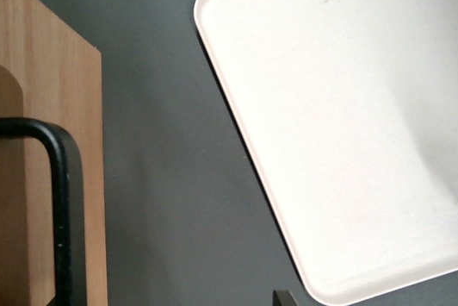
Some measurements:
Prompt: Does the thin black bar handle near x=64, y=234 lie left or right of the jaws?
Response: left

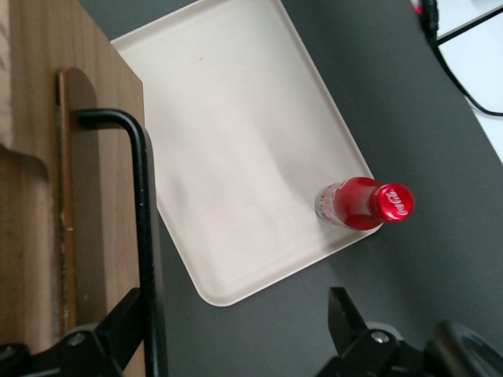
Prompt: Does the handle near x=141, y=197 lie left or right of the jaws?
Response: left

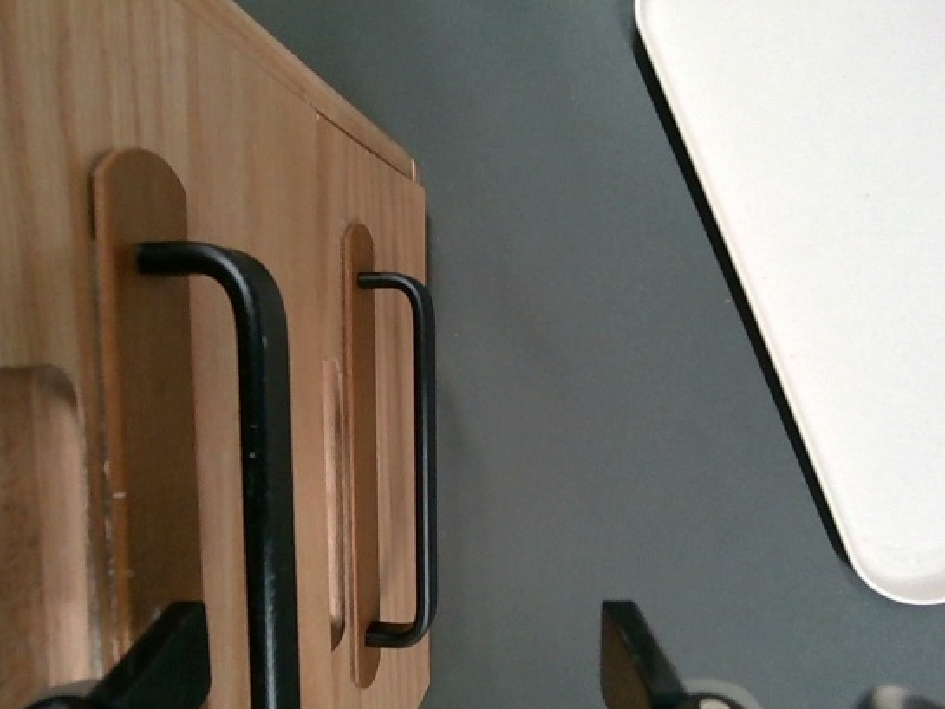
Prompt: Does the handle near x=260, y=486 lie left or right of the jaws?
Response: left

